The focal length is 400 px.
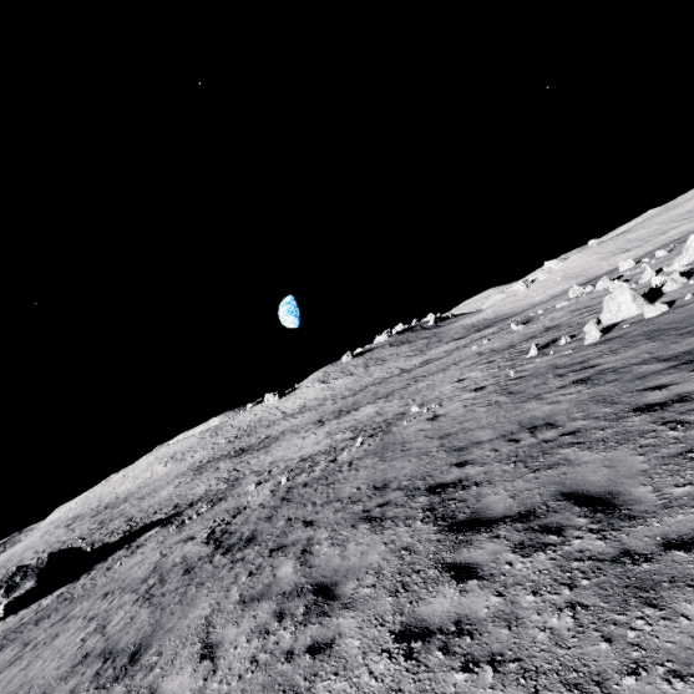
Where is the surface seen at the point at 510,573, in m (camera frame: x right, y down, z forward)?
(1.85, 2.58, 4.51)

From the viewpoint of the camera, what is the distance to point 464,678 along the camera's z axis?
3446 mm

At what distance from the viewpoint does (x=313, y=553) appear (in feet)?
25.9

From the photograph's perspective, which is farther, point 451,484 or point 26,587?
point 26,587

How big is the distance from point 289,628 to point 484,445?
5.85 meters

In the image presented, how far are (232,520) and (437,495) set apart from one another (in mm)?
10417

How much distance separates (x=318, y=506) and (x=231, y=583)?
3.24 meters

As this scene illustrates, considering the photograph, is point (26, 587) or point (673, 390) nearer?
point (673, 390)

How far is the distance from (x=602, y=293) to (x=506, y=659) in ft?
110

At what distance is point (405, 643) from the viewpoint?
4206 millimetres

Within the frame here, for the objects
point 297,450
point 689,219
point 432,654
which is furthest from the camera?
point 689,219

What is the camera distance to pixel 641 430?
21.0 ft

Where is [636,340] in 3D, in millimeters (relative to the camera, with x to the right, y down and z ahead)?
(8937, -159, 12344)

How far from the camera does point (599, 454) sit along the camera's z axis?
20.6 ft

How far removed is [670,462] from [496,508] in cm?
235

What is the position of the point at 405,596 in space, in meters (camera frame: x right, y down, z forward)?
(0.74, 3.17, 5.04)

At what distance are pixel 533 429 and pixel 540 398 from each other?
2.65m

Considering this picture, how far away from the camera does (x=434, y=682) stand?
3.55 metres

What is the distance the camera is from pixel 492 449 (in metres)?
8.93

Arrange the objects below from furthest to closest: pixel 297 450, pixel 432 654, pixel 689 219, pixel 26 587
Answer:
pixel 689 219 → pixel 297 450 → pixel 26 587 → pixel 432 654

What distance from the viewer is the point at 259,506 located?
15320mm

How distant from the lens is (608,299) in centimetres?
1775

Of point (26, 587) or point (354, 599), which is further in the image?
point (26, 587)
